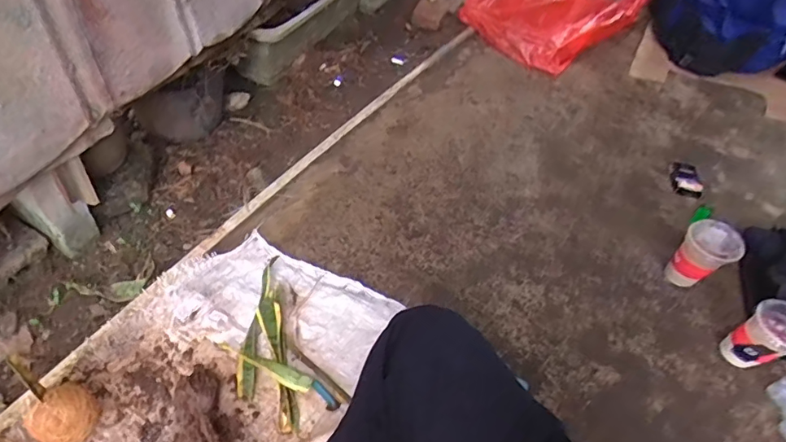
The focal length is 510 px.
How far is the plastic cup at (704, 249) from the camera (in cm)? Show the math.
Edges: (663, 274), (740, 233)
Actual size: about 16.5 cm
Size in the image = sqrt((740 - 663)^2 + (274 - 233)^2) = 87 px
Distance from the camera = focal length * actual size / size in the image = 510 * 16.5 / 87 = 96.7 cm
